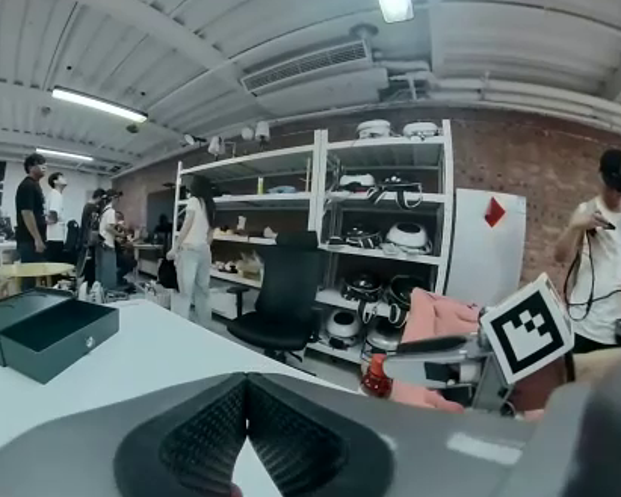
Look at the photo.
Q1. Is point 236,171 nearer than 20 feet to the camera or not? (Y/N)
A1. Y

Q2. Depth to point 213,139, please. In feet, please.
A2. 8.0

Q3. I need to know: is point 148,378 nearer the camera than point 200,61 is? (Y/N)
A3. Y

Q4. How far are point 213,139 and point 189,243 from each other (feet)?
A4. 4.7

Q5. Along the optical axis, what's the offset from point 393,253 to point 180,185 (feet)?
A5. 3.9

